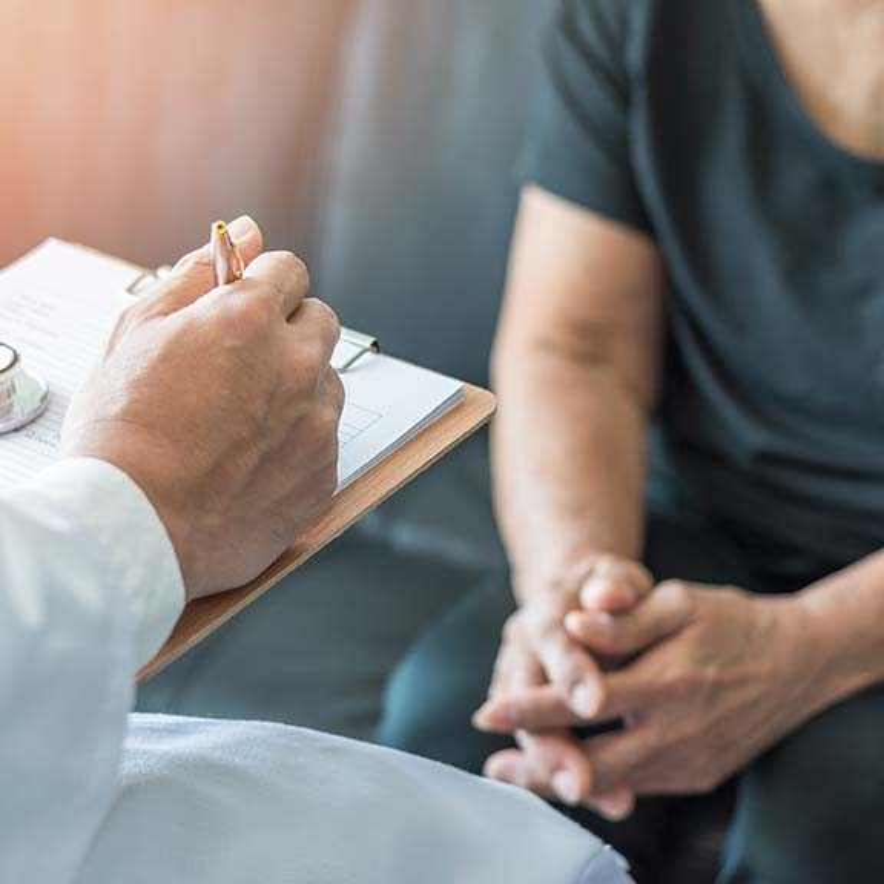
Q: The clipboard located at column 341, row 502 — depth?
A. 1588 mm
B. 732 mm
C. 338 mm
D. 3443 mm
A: B
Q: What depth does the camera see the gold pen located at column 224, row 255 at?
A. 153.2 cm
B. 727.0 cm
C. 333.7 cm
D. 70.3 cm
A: D
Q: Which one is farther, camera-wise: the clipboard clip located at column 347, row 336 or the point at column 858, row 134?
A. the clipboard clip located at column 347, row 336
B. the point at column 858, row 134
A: B
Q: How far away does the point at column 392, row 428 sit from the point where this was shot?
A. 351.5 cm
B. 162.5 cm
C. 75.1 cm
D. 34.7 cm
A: C
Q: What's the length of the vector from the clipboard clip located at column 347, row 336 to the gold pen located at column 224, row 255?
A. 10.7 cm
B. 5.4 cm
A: A
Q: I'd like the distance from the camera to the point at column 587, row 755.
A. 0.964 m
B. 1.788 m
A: A
